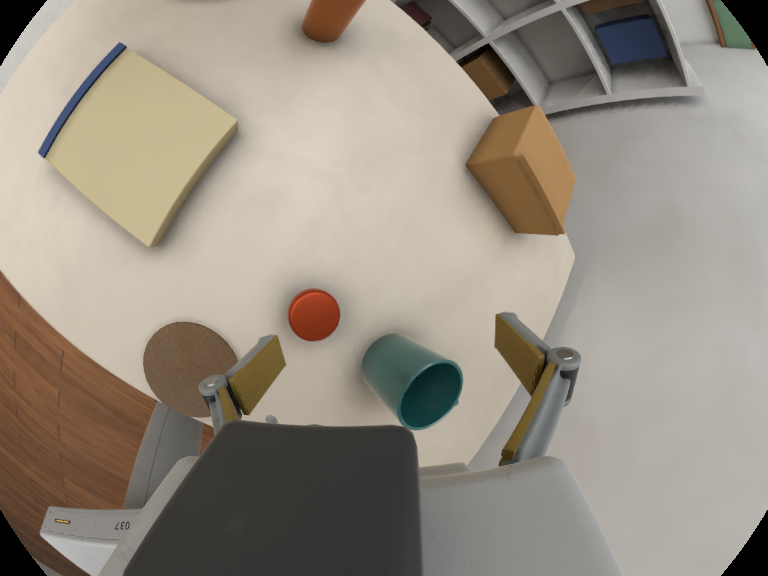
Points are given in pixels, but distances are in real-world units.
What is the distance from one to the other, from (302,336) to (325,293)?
0.047 metres

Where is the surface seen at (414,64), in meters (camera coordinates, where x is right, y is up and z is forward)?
(0.042, 0.309, 0.277)

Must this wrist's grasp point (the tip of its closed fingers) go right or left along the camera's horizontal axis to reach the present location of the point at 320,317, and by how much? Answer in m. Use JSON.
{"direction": "left", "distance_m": 0.061}

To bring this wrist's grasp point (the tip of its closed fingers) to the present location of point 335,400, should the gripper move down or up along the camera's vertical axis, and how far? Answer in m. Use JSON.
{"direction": "down", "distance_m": 0.106}

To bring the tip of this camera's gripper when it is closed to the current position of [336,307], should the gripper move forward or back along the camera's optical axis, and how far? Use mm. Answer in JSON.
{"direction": "forward", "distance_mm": 86}

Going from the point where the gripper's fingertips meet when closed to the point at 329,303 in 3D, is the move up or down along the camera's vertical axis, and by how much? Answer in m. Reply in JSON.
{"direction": "up", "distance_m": 0.021}

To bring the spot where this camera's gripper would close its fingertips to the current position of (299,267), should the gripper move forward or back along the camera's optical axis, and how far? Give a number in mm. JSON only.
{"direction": "forward", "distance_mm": 96}

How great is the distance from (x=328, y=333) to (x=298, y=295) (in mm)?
48

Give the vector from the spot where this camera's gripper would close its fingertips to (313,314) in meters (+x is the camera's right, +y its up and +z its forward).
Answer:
(-0.067, 0.010, 0.076)

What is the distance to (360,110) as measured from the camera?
0.260 meters

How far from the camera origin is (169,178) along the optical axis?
166 mm

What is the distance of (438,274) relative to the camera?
0.353 meters

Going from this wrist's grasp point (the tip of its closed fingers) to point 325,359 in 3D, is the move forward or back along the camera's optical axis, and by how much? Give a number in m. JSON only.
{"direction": "forward", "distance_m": 0.128}

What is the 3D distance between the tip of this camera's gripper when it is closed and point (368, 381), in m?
0.151

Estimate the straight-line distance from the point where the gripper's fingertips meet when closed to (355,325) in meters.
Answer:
0.143

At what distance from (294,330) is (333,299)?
0.048m

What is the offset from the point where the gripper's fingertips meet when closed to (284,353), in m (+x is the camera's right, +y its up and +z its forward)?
(-0.110, -0.036, 0.103)

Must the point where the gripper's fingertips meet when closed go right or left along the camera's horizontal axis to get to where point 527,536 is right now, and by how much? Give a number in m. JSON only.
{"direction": "right", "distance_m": 0.022}

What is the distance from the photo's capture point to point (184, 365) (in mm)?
216

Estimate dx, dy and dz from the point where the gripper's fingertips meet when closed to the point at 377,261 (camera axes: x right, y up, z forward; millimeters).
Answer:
(-8, 66, 138)
